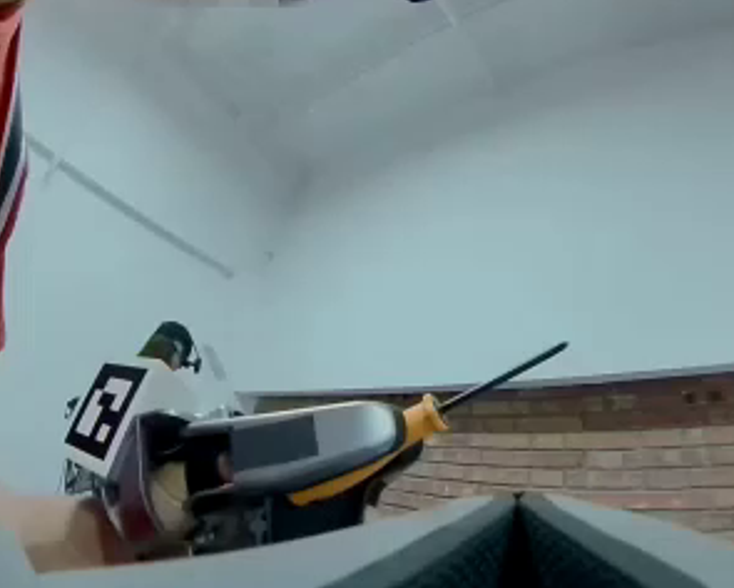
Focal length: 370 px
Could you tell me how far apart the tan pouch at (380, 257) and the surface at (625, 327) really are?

I'd need a view that shows the tan pouch, and this one doesn't.

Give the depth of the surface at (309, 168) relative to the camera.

Approximately 10.0 ft

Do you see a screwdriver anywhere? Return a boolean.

True

